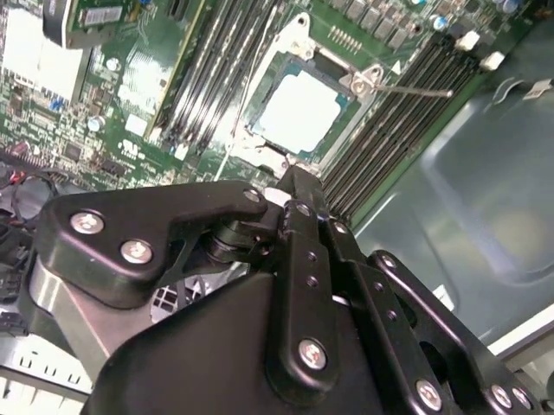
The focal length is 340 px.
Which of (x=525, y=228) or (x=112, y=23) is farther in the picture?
(x=112, y=23)

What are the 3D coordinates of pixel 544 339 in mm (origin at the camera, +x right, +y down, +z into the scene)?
(99, 50, 126)

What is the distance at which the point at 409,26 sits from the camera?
0.206 m

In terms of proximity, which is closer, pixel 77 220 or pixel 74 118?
pixel 77 220

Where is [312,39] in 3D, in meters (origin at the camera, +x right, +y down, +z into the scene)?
(0.023, -0.104, 0.213)

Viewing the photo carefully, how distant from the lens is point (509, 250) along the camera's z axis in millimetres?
154

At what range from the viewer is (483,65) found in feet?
0.669

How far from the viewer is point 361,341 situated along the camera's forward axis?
0.082m

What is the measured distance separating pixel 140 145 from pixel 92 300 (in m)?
0.210

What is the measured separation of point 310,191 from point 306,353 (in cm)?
9.3

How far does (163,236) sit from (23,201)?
0.969 ft

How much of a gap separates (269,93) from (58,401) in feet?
1.841

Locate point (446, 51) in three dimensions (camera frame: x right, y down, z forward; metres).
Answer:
(0.105, -0.095, 0.209)

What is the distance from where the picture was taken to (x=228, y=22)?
0.208 m

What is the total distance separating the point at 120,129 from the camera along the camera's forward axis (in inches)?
9.85

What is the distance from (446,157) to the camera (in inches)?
9.03

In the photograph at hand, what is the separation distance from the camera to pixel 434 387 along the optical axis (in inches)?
2.69

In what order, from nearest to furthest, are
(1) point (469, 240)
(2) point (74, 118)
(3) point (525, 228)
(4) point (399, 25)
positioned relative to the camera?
(3) point (525, 228), (1) point (469, 240), (4) point (399, 25), (2) point (74, 118)

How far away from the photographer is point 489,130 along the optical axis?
205 millimetres

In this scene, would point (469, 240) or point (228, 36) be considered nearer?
point (469, 240)

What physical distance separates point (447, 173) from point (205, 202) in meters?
0.180

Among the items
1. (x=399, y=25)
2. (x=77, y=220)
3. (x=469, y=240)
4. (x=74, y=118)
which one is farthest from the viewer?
(x=74, y=118)

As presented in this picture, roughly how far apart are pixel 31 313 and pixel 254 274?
2.01 inches
